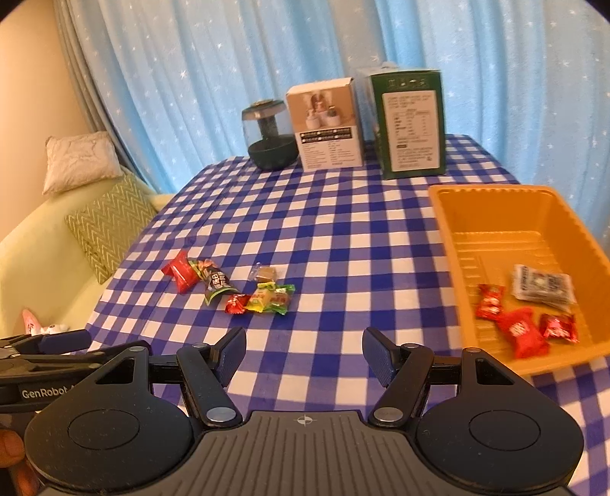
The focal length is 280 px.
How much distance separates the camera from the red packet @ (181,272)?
That's 40.2 centimeters.

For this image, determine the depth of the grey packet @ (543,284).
23.7 centimeters.

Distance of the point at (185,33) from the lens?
I'd say 71.8 centimeters.

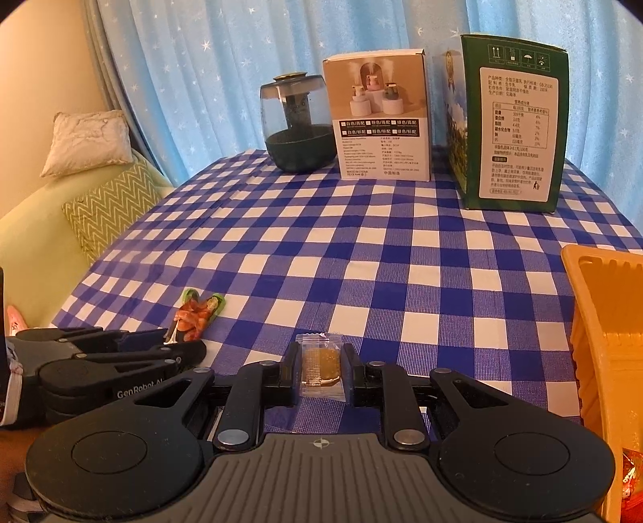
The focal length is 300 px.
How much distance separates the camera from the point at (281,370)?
That's 10.2 centimeters.

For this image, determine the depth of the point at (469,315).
21.3 centimeters.

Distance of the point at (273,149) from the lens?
I'd say 46.8 centimeters.

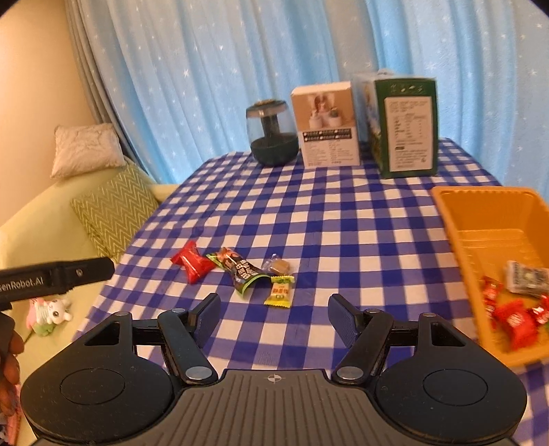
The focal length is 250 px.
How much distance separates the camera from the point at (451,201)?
That's 31.3 centimeters.

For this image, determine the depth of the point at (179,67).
89.0 centimeters.

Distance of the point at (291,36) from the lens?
I'd say 67.7 centimeters.

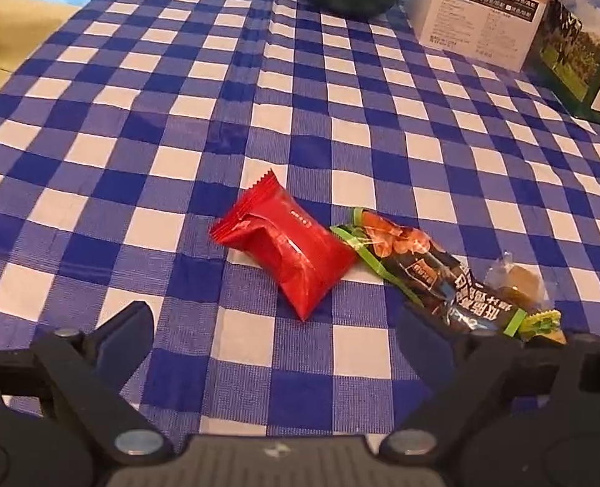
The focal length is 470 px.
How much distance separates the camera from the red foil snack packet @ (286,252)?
That's 21.7 centimeters.

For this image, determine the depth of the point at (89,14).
38.1 centimeters.

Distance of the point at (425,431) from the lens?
I'd say 6.6 centimeters.

